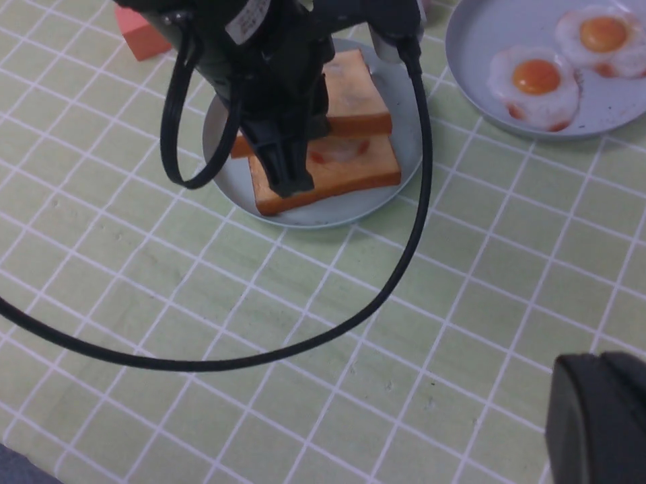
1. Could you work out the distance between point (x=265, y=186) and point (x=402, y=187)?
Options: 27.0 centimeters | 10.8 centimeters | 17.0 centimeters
10.8 centimeters
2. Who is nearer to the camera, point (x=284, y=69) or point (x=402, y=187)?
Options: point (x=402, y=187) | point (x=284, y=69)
point (x=284, y=69)
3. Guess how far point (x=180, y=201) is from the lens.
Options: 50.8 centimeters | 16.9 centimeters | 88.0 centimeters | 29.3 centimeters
50.8 centimeters
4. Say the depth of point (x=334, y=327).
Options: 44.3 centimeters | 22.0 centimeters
44.3 centimeters
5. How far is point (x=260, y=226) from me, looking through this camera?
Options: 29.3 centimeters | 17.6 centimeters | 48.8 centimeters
48.8 centimeters
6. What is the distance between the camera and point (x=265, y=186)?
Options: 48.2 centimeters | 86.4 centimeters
48.2 centimeters
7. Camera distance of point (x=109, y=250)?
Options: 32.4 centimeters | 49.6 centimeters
49.6 centimeters
